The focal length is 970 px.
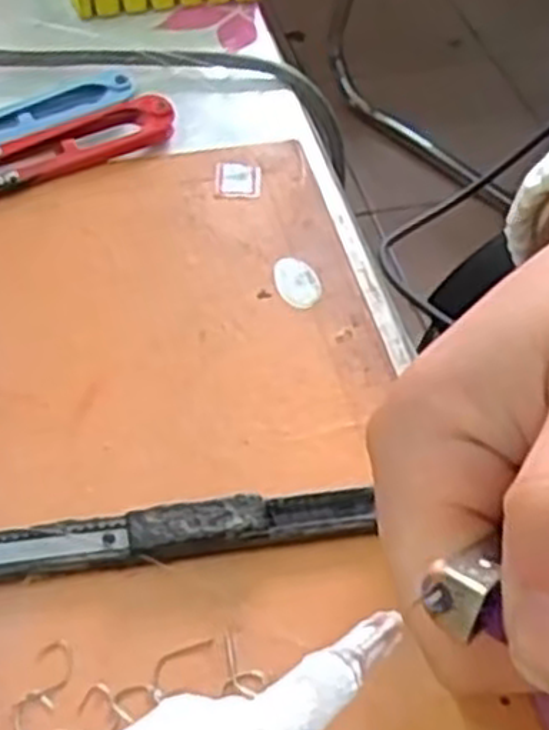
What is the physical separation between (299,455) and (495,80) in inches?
54.87

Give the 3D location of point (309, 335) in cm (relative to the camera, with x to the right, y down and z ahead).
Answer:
(1.0, -0.9, 27.1)

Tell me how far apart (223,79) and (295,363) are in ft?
0.439

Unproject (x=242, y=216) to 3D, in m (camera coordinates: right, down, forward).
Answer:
(-0.010, -0.047, 0.300)

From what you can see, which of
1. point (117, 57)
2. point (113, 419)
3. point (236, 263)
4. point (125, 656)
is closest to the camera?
point (125, 656)

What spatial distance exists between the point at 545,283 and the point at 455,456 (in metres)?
0.037

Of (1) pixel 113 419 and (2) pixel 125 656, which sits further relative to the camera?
(1) pixel 113 419

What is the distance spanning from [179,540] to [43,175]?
13.8cm

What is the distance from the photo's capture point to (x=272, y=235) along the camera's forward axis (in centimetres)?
29.5

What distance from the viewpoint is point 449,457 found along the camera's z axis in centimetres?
18.8

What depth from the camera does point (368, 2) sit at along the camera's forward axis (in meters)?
1.483

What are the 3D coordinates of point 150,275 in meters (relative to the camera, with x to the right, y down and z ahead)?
(-0.037, -0.027, 0.283)

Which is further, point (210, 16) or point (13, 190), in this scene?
point (210, 16)

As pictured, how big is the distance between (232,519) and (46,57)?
0.660 feet

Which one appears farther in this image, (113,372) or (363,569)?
(113,372)

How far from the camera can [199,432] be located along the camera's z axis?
248 mm

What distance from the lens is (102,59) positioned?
1.118 feet

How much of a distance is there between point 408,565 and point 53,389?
11.1cm

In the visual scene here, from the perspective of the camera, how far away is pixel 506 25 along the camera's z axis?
159.6 cm

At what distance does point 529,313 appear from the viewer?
0.185 meters

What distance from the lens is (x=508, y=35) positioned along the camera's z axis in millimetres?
1585

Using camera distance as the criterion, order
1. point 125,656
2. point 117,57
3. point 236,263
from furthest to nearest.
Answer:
point 117,57
point 236,263
point 125,656

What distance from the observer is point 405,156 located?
1353 millimetres
